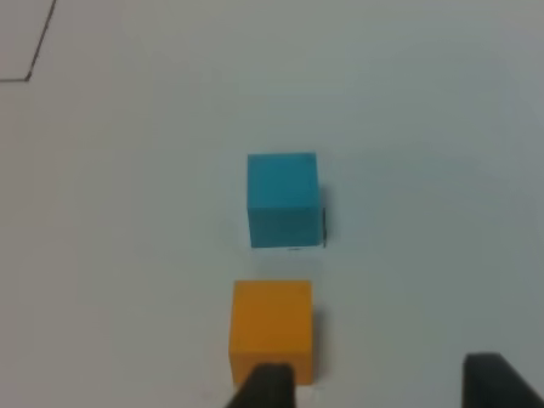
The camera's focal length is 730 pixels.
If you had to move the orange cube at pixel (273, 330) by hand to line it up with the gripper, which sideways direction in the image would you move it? right
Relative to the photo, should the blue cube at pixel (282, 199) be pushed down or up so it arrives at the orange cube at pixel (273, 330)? down
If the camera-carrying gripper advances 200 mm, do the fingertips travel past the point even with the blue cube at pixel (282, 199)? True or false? false
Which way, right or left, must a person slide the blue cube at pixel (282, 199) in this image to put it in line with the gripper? right
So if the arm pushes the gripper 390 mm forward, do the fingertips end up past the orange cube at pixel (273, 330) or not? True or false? true
